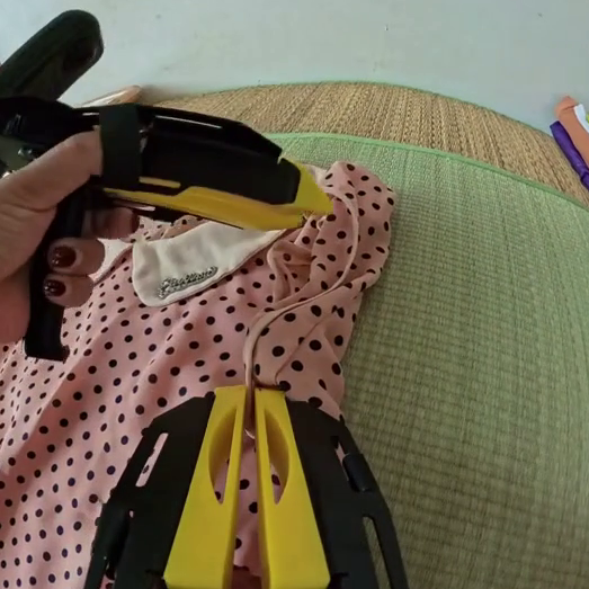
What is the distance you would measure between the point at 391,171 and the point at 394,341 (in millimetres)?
229

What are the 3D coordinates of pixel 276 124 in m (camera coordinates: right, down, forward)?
(-0.020, -0.265, 0.471)

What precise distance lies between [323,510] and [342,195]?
0.25m

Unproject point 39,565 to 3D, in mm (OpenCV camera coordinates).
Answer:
(-174, 170, 110)

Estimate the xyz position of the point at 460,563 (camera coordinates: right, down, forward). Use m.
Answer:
(0.097, 0.131, 0.115)

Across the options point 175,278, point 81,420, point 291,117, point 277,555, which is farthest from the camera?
point 291,117

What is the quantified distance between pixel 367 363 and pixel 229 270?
0.410 feet

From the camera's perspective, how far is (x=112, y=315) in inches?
9.42

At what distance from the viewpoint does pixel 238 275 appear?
9.71 inches

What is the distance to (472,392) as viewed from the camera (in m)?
0.18

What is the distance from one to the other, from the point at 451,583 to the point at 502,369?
14.1 cm

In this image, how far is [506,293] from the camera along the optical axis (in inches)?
9.34

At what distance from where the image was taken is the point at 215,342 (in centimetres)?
20.7

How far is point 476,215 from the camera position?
0.30 metres

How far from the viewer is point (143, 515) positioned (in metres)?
0.05

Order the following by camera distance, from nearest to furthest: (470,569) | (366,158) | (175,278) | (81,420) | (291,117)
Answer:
1. (470,569)
2. (81,420)
3. (175,278)
4. (366,158)
5. (291,117)

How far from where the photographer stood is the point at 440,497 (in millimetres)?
141

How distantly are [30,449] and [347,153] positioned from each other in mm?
444

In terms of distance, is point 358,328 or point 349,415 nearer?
point 349,415

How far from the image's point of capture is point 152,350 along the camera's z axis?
0.22m

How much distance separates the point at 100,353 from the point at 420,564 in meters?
0.26

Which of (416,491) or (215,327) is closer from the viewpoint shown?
(416,491)

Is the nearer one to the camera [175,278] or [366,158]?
[175,278]
